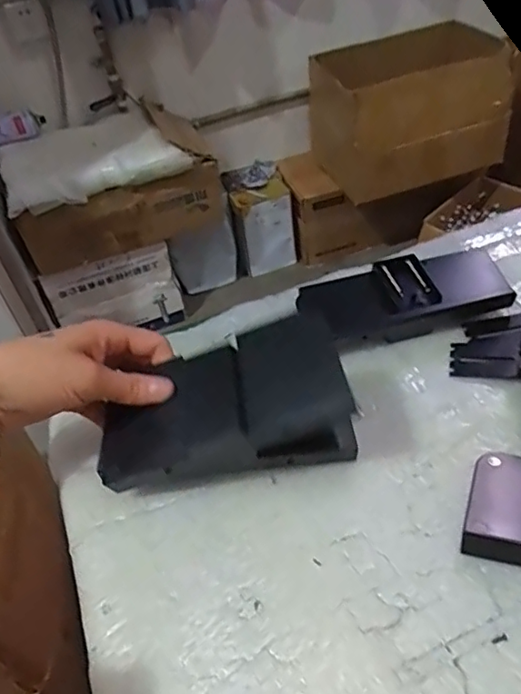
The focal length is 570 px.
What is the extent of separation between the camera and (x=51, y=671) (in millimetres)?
803

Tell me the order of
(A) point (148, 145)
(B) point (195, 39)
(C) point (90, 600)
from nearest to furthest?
1. (C) point (90, 600)
2. (A) point (148, 145)
3. (B) point (195, 39)

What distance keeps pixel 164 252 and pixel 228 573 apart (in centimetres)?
133.1

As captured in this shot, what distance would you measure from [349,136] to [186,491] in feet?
4.330

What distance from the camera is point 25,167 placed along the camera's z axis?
1370mm

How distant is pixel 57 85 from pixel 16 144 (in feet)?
0.623

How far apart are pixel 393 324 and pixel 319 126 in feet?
4.370

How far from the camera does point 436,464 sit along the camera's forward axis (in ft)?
1.225

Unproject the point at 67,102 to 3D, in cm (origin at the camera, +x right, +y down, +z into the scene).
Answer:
(-50.8, -64.7, 152.3)

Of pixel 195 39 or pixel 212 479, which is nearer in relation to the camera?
pixel 212 479

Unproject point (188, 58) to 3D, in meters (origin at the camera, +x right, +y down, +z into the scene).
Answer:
(-0.194, -0.783, 1.555)

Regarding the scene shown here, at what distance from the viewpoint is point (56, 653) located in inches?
31.90

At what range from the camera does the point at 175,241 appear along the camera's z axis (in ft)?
5.201

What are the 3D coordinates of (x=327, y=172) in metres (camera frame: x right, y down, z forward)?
(0.201, -0.523, 1.701)

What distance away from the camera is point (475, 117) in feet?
4.922

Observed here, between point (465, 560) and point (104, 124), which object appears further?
point (104, 124)

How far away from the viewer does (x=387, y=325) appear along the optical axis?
45.5cm

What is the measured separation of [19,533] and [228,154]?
132.2cm

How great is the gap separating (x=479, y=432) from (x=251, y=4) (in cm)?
147.0

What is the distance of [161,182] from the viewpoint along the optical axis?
4.653 ft

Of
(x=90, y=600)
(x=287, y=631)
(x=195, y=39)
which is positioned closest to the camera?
(x=287, y=631)

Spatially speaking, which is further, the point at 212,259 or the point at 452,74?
the point at 212,259

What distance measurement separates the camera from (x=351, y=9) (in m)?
1.550
